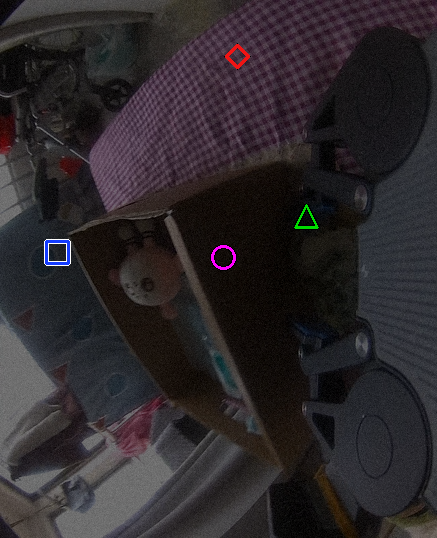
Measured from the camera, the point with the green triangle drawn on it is ten centimetres away.
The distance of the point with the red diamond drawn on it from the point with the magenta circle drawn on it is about eighteen centimetres.
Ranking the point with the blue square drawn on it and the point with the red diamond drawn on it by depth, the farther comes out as the point with the blue square drawn on it.
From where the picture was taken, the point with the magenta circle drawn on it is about fifteen centimetres away.
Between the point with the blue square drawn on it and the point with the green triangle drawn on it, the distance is one hundred seventy-one centimetres.
